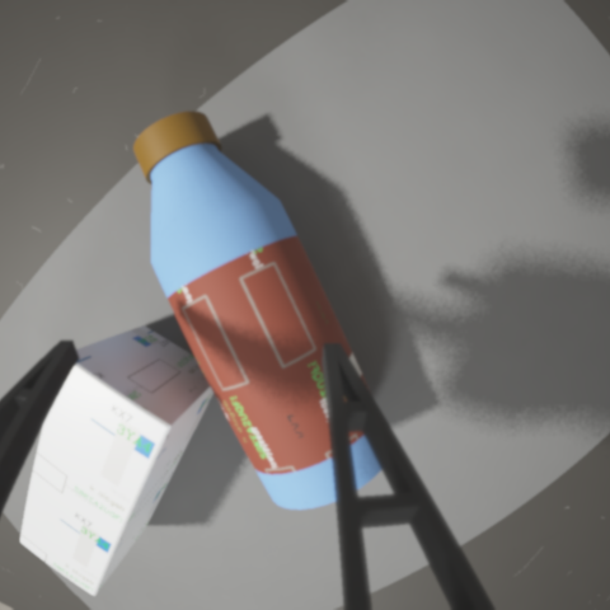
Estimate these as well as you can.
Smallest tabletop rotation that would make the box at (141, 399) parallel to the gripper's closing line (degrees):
62
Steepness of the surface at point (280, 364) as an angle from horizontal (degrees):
14
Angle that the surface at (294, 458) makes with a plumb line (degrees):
83
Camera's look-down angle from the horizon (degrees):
82
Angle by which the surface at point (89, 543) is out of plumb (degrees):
90
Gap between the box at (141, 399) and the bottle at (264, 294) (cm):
0.5
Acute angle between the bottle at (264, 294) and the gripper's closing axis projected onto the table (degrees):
64
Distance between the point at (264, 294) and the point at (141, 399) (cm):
5.0
